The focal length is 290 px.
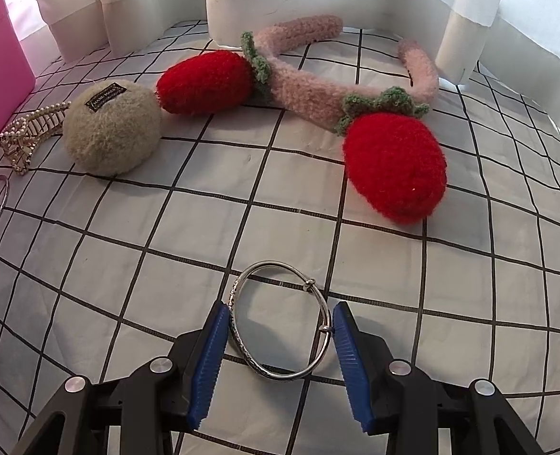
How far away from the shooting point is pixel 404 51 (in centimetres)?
20.9

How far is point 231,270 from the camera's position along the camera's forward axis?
13.6 cm

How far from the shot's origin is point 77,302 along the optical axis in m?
0.128

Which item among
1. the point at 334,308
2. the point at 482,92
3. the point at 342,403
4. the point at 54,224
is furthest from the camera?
the point at 482,92

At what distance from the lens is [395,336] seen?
119 mm

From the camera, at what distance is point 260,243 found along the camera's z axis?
14.2 centimetres

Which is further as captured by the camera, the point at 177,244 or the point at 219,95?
the point at 219,95

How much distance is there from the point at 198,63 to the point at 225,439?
0.207 metres

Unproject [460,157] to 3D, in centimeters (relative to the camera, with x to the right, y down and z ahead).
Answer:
(12.1, -4.9, 16.7)

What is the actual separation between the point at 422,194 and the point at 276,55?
173mm

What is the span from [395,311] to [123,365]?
13.0 cm

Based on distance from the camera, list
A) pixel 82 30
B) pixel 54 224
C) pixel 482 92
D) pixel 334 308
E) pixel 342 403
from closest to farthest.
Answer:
pixel 342 403, pixel 334 308, pixel 54 224, pixel 482 92, pixel 82 30

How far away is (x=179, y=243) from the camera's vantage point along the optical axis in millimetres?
143

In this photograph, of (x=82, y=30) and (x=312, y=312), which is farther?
(x=82, y=30)

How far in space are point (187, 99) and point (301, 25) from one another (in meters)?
0.132

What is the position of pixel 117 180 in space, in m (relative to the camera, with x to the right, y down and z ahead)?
(-0.102, -0.031, 0.164)

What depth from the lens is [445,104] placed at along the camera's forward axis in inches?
7.68

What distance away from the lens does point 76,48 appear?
0.258 m

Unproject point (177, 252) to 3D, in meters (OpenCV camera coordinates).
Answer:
(-0.051, 0.012, 0.141)

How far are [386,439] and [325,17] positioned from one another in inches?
12.31

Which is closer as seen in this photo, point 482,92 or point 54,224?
point 54,224

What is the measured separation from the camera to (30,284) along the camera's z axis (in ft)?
0.432

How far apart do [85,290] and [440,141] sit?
23.7 cm
